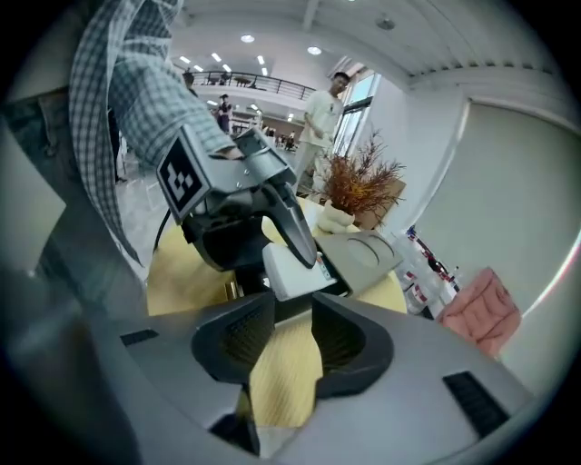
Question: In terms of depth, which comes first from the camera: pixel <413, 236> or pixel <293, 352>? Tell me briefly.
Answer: Pixel <293, 352> is closer.

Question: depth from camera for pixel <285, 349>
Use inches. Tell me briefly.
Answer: Looks like 5.8in.

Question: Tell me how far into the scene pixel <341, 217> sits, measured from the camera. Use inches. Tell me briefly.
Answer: Pixel <341, 217> sits about 14.2in away.

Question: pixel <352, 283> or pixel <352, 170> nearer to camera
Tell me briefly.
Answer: Pixel <352, 283> sits closer.

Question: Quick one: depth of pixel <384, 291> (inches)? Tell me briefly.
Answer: Depth: 11.1in.

